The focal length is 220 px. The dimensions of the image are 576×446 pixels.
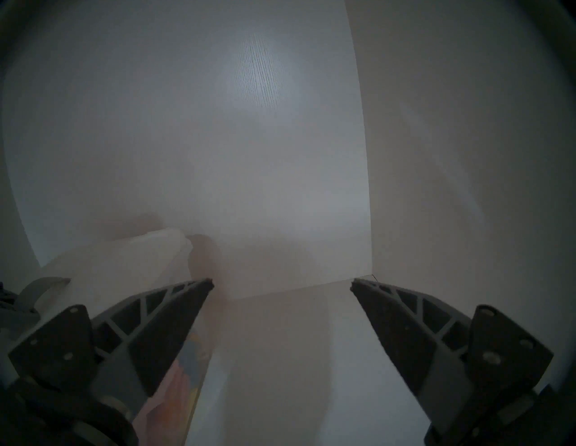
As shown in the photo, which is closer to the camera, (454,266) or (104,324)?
(104,324)

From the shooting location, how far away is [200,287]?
0.095m

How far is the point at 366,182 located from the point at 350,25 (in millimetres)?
320

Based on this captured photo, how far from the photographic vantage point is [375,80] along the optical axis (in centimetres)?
34.8

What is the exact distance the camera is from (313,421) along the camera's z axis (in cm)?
25.5

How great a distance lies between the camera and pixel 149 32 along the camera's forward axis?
352 mm

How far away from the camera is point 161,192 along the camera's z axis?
1.525 ft

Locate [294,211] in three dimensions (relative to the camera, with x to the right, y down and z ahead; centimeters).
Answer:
(2.1, -2.0, 49.2)

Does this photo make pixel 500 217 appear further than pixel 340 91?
No

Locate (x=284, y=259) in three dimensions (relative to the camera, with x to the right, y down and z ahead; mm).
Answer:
(-2, 97, 531)

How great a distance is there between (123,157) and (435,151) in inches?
22.41

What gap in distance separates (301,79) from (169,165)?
1.054ft

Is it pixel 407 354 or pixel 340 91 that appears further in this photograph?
pixel 340 91

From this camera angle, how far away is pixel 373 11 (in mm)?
278

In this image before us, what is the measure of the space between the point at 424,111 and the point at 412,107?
2.6 cm

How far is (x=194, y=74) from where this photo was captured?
38.9 centimetres

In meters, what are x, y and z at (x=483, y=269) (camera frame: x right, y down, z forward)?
(0.208, 0.052, 0.197)

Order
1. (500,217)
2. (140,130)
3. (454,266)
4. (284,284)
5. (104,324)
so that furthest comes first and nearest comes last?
(284,284) → (140,130) → (454,266) → (500,217) → (104,324)

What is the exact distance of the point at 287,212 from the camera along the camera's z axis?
49.2cm

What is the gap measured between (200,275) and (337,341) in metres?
0.354

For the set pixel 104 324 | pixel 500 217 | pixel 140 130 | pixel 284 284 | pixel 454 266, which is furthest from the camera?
pixel 284 284

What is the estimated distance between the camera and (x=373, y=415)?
9.69 inches

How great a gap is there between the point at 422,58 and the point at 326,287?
1.608 ft
